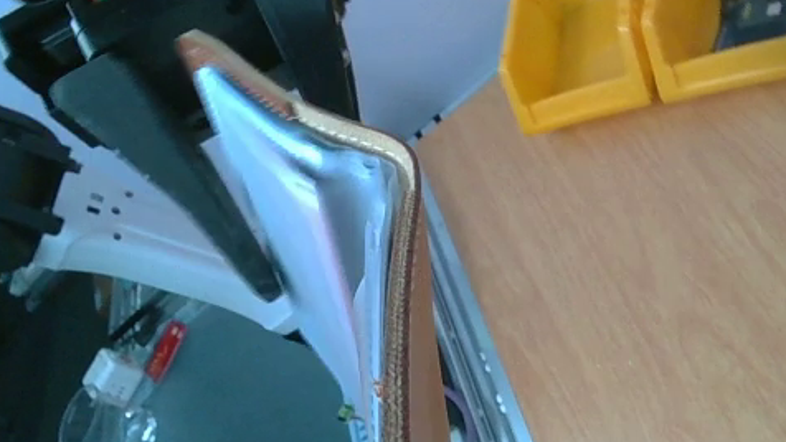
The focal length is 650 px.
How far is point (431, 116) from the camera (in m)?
0.825
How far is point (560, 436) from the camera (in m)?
0.493
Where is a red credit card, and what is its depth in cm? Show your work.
Location: (172, 335)
Edge pixels: (152, 378), (180, 321)
Size in the image = sqrt((180 - 152)**2 + (378 - 321)**2) = 64 px
Actual size ~ 8.7 cm
Depth = focal length * actual size / size in the image = 650 * 8.7 / 64 = 88.4 cm
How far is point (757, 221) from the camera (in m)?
0.459
